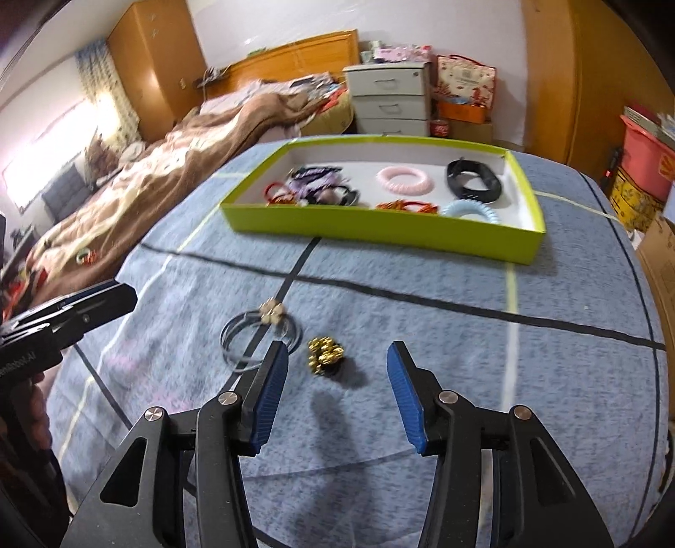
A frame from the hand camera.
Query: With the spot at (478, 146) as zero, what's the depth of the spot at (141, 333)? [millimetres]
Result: -43
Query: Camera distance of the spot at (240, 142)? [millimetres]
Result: 646
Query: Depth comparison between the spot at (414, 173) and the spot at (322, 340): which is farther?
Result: spot at (414, 173)
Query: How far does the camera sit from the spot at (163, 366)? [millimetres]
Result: 156
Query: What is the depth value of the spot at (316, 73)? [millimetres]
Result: 1287
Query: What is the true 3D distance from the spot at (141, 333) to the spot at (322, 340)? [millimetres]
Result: 170
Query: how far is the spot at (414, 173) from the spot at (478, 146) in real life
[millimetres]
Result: 85
